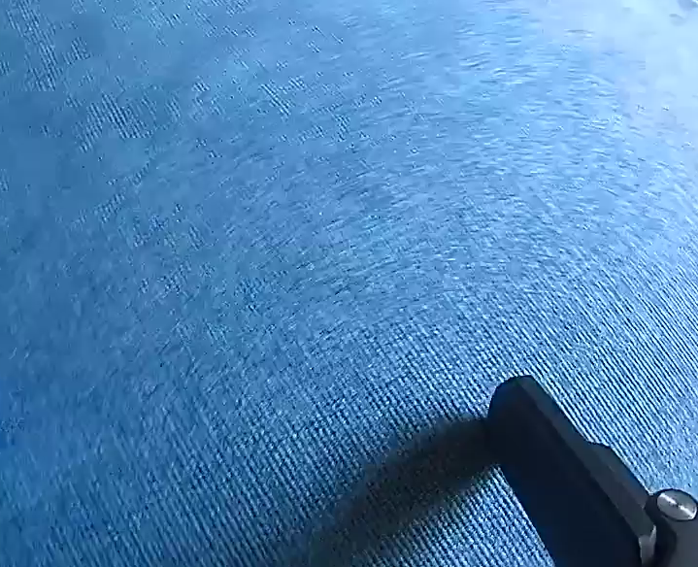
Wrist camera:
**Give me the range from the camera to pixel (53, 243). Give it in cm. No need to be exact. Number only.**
13

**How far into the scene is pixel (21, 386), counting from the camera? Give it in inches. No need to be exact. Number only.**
4

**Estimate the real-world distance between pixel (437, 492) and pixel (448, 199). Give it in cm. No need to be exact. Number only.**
7

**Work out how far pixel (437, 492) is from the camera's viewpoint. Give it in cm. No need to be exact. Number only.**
12

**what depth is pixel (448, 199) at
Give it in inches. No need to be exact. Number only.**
6

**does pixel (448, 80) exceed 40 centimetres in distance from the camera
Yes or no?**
no

